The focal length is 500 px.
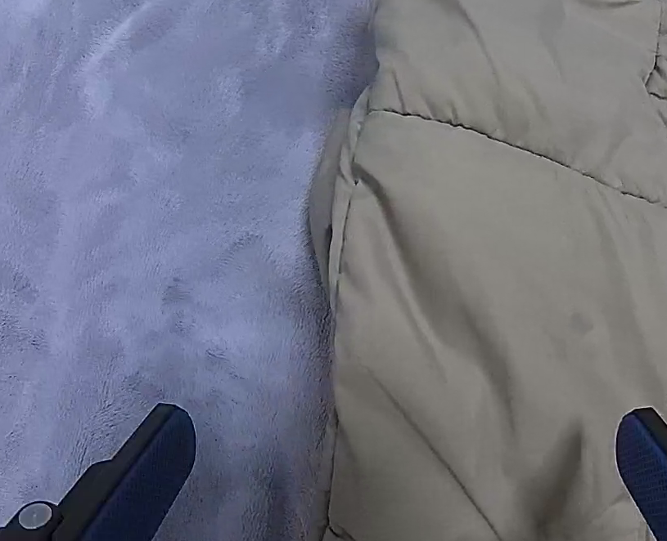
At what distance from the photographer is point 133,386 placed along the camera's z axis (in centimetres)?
15.9

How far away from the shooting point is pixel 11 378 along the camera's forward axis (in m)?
0.15

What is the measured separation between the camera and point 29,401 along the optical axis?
0.489ft

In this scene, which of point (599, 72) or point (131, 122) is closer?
point (599, 72)

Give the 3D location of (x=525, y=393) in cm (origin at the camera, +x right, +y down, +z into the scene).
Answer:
(4.8, 3.2, 11.9)

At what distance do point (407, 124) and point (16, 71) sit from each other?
0.17m

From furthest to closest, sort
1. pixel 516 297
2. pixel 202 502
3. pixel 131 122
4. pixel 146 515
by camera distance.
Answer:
1. pixel 131 122
2. pixel 202 502
3. pixel 516 297
4. pixel 146 515

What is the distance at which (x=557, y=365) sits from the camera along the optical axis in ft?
0.39

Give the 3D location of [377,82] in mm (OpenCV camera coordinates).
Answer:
(11, -51, 131)

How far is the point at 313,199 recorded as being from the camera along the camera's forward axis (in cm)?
17.5

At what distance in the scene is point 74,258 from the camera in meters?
0.17

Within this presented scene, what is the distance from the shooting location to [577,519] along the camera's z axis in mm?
114

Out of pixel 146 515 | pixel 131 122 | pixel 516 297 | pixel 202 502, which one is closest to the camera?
pixel 146 515

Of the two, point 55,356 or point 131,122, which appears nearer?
point 55,356

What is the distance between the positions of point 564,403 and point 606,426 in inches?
0.63

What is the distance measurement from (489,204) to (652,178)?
0.197 ft

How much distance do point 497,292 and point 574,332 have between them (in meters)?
0.03

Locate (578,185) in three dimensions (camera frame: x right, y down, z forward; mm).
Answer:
(68, -24, 128)

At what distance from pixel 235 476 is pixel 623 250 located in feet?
0.46

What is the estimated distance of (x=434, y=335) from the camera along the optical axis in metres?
0.12

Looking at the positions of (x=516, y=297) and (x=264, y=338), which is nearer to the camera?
(x=516, y=297)

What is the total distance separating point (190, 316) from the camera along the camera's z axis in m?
0.17

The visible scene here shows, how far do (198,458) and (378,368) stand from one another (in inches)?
3.11
